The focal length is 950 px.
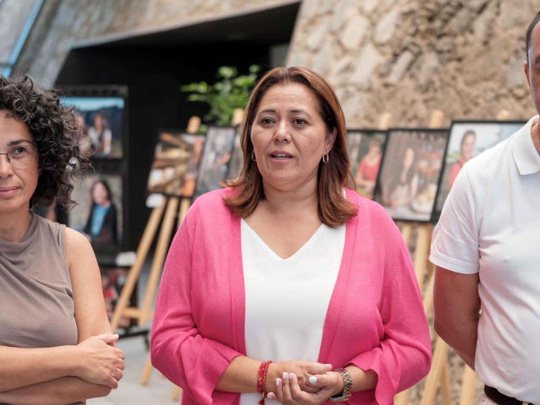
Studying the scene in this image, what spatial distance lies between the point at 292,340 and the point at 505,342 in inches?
18.7

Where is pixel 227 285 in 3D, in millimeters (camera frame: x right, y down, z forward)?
(-93, 183, 2083)

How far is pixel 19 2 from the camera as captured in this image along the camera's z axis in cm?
1257

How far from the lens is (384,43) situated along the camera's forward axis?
5940 mm

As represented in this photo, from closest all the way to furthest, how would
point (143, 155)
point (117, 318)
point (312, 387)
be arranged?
1. point (312, 387)
2. point (117, 318)
3. point (143, 155)

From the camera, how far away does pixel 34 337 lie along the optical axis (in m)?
1.95

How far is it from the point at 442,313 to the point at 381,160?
83.3 inches

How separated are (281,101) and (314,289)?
0.44 metres

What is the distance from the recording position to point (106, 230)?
22.5 feet

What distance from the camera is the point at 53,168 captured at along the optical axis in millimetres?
2118

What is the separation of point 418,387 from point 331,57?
8.35 ft

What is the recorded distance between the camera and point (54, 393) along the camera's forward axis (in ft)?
6.41

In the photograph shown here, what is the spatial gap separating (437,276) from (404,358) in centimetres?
28

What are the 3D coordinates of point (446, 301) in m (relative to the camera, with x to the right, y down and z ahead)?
(0.43, 0.24, 2.33)

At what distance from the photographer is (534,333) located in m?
2.07

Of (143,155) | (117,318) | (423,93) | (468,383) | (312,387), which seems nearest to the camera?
(312,387)

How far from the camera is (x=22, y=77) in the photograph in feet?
6.95

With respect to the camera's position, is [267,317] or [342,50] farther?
[342,50]

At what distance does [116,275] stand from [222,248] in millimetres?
4871

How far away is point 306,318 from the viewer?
207 cm

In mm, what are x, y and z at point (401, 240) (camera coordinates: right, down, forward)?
(302, 89, 2188)

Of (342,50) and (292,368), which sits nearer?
(292,368)
